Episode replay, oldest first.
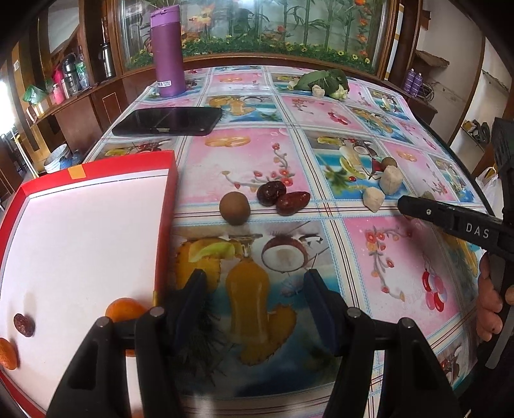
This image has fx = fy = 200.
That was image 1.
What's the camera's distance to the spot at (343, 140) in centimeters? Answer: The depth is 24.1 cm.
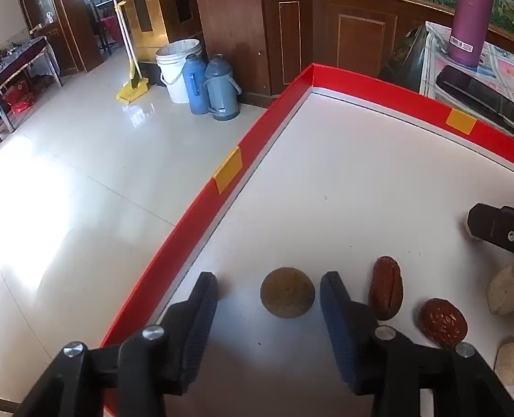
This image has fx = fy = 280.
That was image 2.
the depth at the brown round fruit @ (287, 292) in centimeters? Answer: It's about 10.8 cm away.
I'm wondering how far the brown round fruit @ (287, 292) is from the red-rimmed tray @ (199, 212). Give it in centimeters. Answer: Looks like 5.6 cm.
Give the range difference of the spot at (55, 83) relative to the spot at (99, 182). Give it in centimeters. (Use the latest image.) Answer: The spot at (55, 83) is farther by 128.1 cm.
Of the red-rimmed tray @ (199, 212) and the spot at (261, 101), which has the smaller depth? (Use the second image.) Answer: The red-rimmed tray @ (199, 212), by the look of it.
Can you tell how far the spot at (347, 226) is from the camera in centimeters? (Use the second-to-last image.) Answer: It's 15.9 cm away.
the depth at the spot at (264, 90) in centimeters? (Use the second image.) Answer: Approximately 147.1 cm.
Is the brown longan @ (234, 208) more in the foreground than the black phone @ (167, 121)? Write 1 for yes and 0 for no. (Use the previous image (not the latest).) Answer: 1
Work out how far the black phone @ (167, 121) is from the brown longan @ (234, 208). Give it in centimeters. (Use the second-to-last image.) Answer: Roughly 19.6 cm.
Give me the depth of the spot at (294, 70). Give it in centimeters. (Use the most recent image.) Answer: It's about 138.4 cm away.
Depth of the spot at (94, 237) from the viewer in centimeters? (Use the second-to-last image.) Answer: 12.9 cm, roughly.
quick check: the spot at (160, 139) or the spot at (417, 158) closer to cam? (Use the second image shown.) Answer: The spot at (417, 158) sits closer.
